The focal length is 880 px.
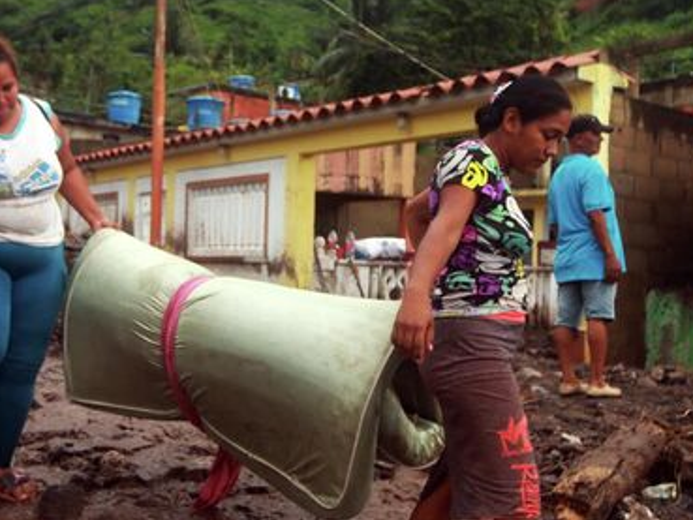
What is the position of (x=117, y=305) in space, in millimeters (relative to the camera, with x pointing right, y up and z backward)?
(-774, -152, -2940)

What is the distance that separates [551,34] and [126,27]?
32.3 metres

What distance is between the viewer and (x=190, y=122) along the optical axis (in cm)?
2074

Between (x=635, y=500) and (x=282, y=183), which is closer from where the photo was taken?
(x=635, y=500)

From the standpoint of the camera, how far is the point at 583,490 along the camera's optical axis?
148 inches

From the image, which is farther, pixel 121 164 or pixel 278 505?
pixel 121 164

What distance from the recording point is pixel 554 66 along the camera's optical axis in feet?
29.0

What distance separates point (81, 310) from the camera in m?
3.05

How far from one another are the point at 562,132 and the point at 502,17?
90.8 ft

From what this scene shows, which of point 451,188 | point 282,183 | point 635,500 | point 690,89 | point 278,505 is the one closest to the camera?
point 451,188

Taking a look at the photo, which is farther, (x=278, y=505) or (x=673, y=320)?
(x=673, y=320)

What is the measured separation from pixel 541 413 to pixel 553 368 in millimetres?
2099

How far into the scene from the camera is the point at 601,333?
5684 millimetres

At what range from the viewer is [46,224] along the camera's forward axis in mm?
3043

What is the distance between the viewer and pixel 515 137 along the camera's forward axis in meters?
2.47

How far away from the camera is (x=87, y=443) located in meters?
4.09

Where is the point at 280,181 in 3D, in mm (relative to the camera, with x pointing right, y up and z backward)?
(-960, 1143, -12860)

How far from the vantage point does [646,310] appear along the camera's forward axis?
969 centimetres

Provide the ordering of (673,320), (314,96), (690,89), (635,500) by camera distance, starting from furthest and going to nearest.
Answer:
(314,96)
(690,89)
(673,320)
(635,500)

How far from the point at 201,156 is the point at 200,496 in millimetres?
11675

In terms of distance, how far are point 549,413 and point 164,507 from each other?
3.08m

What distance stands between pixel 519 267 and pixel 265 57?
48730mm

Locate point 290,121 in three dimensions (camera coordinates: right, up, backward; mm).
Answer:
(-777, 1897, -12150)
